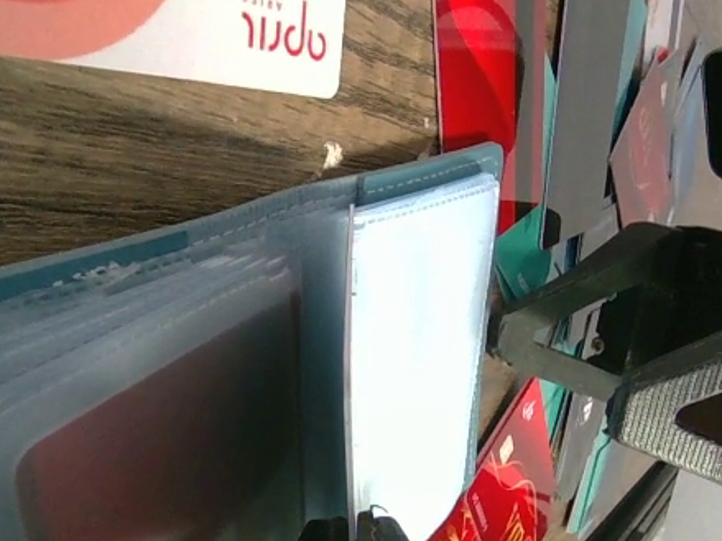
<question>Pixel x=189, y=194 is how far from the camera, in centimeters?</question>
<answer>about 9.6 centimeters</answer>
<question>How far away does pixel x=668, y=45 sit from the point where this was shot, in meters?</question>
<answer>about 0.293 meters</answer>
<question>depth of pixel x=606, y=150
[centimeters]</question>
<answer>about 24.4 centimeters</answer>
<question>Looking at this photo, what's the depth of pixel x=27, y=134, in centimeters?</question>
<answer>about 7.5 centimeters</answer>
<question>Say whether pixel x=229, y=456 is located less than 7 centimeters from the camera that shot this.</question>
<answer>nope</answer>
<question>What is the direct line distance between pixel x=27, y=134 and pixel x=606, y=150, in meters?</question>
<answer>about 0.215 meters</answer>
